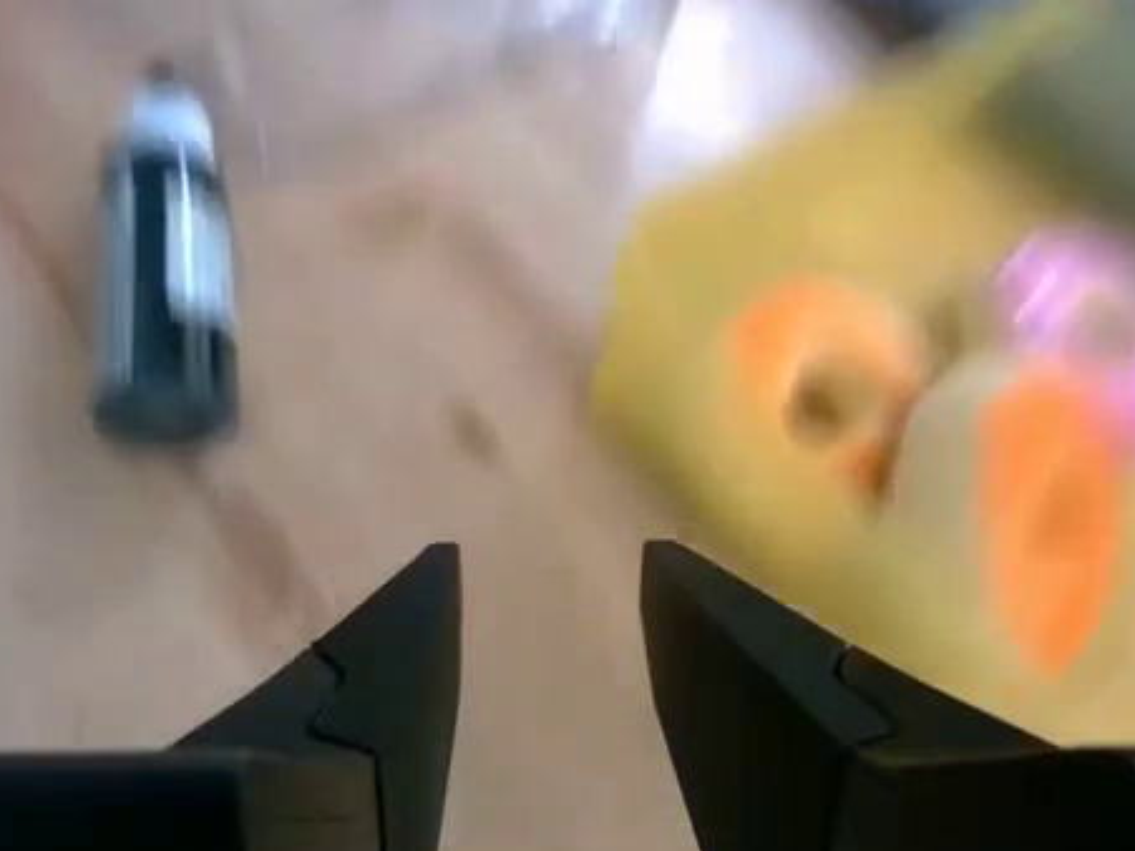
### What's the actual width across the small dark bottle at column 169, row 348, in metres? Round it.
0.03

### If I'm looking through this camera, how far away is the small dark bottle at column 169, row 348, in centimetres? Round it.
19

